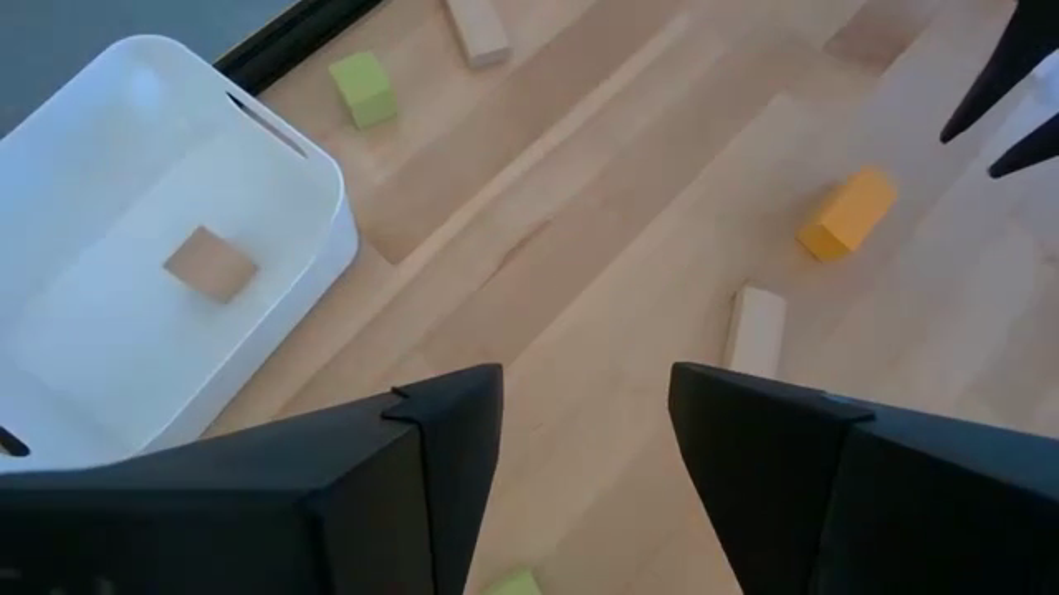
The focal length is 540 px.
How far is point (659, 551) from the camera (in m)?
0.322
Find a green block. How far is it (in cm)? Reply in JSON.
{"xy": [358, 73], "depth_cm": 32.9}
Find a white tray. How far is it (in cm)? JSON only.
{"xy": [141, 159], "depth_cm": 31.0}
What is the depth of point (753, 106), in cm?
39.3
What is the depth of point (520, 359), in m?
0.335
